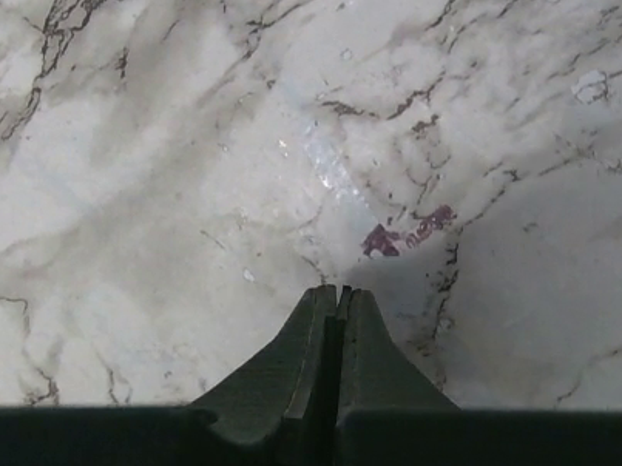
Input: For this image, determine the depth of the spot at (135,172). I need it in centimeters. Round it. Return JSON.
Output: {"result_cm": 17}
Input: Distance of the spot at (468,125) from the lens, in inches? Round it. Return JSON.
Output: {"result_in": 6}
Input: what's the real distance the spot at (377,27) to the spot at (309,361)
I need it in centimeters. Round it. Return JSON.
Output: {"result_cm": 8}
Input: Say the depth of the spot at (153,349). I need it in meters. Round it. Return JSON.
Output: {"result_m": 0.19}
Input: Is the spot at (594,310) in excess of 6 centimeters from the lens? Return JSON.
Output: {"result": true}
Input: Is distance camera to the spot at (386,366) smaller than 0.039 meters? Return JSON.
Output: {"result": false}
